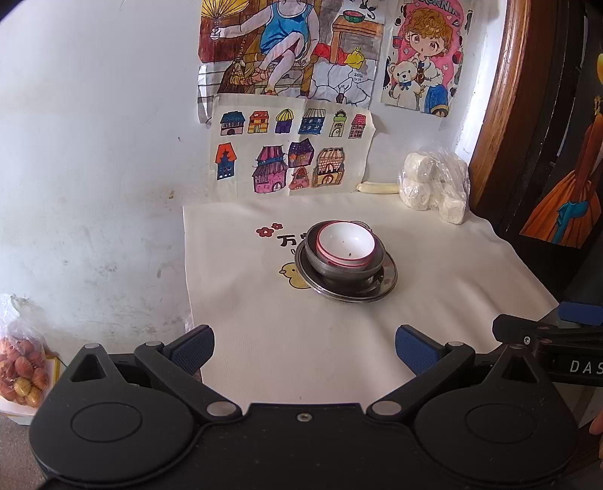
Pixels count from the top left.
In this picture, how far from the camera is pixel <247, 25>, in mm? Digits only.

365

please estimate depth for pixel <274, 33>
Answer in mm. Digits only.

393

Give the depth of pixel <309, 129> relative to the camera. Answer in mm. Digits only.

556

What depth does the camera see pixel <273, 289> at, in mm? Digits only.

423

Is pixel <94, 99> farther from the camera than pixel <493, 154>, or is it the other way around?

pixel <493, 154>

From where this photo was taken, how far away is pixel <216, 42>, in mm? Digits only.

370

